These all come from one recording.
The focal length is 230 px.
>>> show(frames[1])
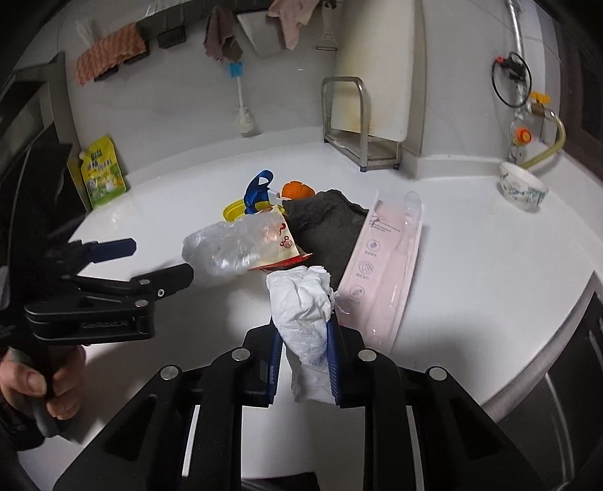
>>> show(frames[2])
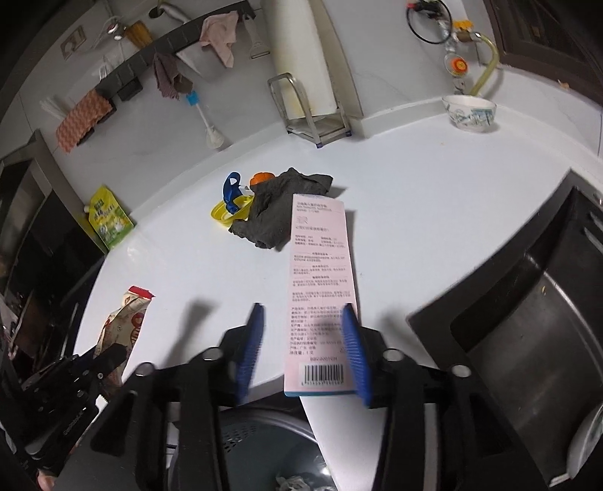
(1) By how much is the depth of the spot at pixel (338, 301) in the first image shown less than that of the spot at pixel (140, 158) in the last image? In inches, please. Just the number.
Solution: 12.3
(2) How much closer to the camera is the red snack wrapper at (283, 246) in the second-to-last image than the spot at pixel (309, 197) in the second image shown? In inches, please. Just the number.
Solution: 2.6
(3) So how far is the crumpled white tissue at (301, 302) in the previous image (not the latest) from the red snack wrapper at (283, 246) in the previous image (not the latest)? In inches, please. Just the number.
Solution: 2.9
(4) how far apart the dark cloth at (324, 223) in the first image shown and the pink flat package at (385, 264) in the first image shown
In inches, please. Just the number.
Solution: 3.3
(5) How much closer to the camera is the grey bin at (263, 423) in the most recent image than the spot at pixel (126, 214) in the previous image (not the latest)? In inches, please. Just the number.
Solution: 6.6
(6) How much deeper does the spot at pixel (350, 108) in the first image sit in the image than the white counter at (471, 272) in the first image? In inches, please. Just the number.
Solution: 6.7
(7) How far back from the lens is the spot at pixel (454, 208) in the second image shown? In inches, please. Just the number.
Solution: 8.2
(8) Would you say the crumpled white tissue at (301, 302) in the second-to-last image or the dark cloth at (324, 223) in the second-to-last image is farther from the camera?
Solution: dark cloth
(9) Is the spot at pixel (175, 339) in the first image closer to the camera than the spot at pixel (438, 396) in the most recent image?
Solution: nope
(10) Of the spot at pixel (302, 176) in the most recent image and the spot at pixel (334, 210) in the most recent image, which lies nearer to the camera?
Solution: spot at pixel (334, 210) in the most recent image
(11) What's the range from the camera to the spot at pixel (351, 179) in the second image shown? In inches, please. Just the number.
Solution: 12.2
